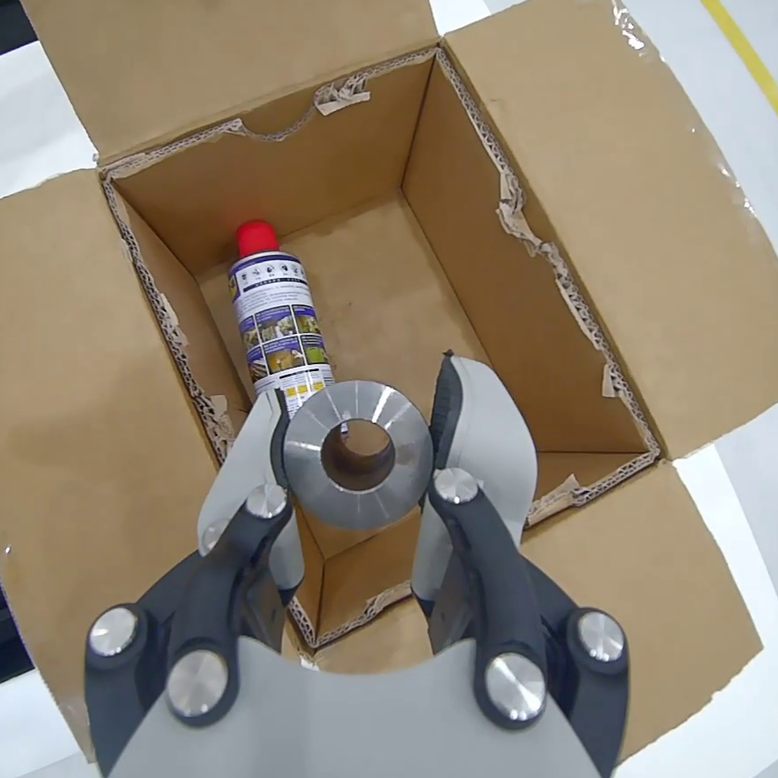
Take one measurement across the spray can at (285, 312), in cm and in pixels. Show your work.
True size ≈ 6.1 cm
Edge pixels: (237, 325), (312, 305)
Apparent size = √((312 − 237)² + (325 − 305)²) = 78 px
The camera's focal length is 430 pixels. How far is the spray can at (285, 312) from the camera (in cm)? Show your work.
Distance = focal length × true size / apparent size = 430 × 6.1 / 78 = 33.6 cm
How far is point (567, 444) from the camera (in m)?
0.340
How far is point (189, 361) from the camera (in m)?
0.242
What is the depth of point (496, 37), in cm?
25.9
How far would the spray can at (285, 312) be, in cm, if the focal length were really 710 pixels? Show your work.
Distance = focal length × true size / apparent size = 710 × 6.1 / 78 = 55.5 cm
